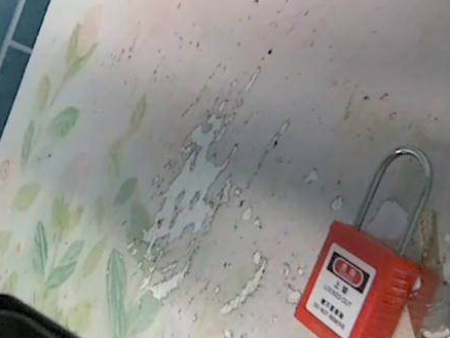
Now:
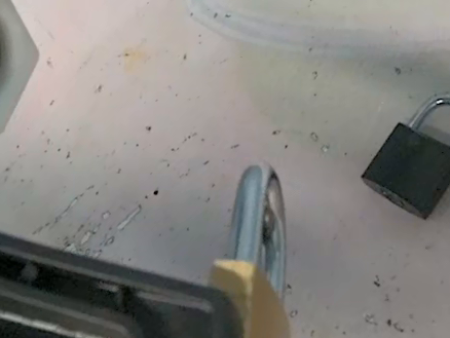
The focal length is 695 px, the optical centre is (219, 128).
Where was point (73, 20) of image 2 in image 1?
out of view
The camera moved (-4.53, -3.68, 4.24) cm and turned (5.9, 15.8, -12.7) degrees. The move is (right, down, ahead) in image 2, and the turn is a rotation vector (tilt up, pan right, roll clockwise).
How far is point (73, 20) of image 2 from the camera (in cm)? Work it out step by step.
Same point in image 1: out of view, so can't triangulate
Depth ≈ 47.7 cm
